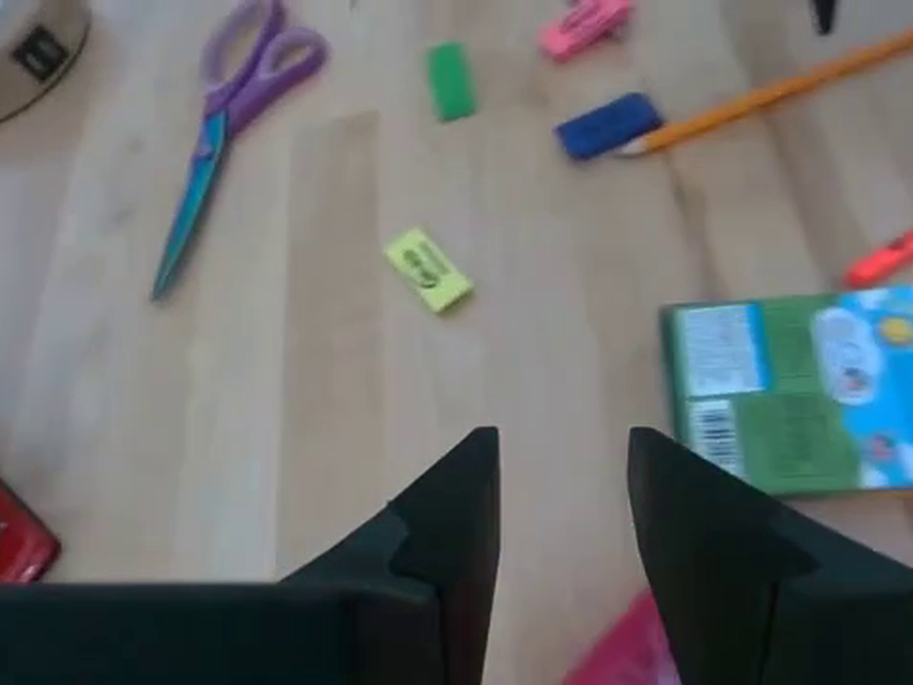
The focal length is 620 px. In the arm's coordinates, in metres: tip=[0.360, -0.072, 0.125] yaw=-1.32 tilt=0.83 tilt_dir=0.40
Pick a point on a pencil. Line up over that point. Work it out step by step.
Pencil: at (755, 102)
Going straight down, the gripper lands at: (598, 564)
Error right in the picture ≈ 0.086 m
Error up in the picture ≈ 0.201 m
Picture right, in the arm's axes = (cos(yaw), sin(yaw)) = (cos(-1.32), sin(-1.32)) = (0.248, -0.969)
Picture up, in the arm's axes = (-sin(yaw), cos(yaw)) = (0.969, 0.248)
Move = error right × picture right + error up × picture up = 0.086 × (0.248, -0.969) + 0.201 × (0.969, 0.248) = (0.216, -0.033) m
Target = tip + move = (0.360, -0.072) + (0.216, -0.033) = (0.576, -0.105) m
Distance to move = √(0.216² + (-0.033)²) = 0.219 m
Lined up already (within 0.02 m)? 0.219 ≥ 0.02, so no
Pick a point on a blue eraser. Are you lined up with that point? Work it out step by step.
Blue eraser: at (601, 131)
Going straight down, the gripper lands at: (598, 564)
Error right in the picture ≈ 0.014 m
Error up in the picture ≈ 0.193 m
Picture right, in the arm's axes = (cos(yaw), sin(yaw)) = (cos(-1.32), sin(-1.32)) = (0.248, -0.969)
Picture up, in the arm's axes = (-sin(yaw), cos(yaw)) = (0.969, 0.248)
Move = error right × picture right + error up × picture up = 0.014 × (0.248, -0.969) + 0.193 × (0.969, 0.248) = (0.190, 0.034) m
Target = tip + move = (0.360, -0.072) + (0.190, 0.034) = (0.550, -0.038) m
Distance to move = √(0.190² + 0.034²) = 0.193 m
Lined up (within 0.02 m)? 0.193 ≥ 0.02, so no
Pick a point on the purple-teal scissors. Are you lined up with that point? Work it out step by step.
Purple-teal scissors: at (261, 83)
Going straight down, the gripper lands at: (598, 564)
Error right in the picture ≈ -0.173 m
Error up in the picture ≈ 0.260 m
Picture right, in the arm's axes = (cos(yaw), sin(yaw)) = (cos(-1.32), sin(-1.32)) = (0.248, -0.969)
Picture up, in the arm's axes = (-sin(yaw), cos(yaw)) = (0.969, 0.248)
Move = error right × picture right + error up × picture up = -0.173 × (0.248, -0.969) + 0.260 × (0.969, 0.248) = (0.209, 0.232) m
Target = tip + move = (0.360, -0.072) + (0.209, 0.232) = (0.569, 0.160) m
Distance to move = √(0.209² + 0.232²) = 0.312 m
Lined up (within 0.02 m)? 0.312 ≥ 0.02, so no
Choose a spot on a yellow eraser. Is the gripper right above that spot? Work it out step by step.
Yellow eraser: at (439, 284)
Going straight down, the gripper lands at: (598, 564)
Error right in the picture ≈ -0.063 m
Error up in the picture ≈ 0.118 m
Picture right, in the arm's axes = (cos(yaw), sin(yaw)) = (cos(-1.32), sin(-1.32)) = (0.248, -0.969)
Picture up, in the arm's axes = (-sin(yaw), cos(yaw)) = (0.969, 0.248)
Move = error right × picture right + error up × picture up = -0.063 × (0.248, -0.969) + 0.118 × (0.969, 0.248) = (0.099, 0.090) m
Target = tip + move = (0.360, -0.072) + (0.099, 0.090) = (0.459, 0.018) m
Distance to move = √(0.099² + 0.090²) = 0.134 m
Lined up (within 0.02 m)? 0.134 ≥ 0.02, so no
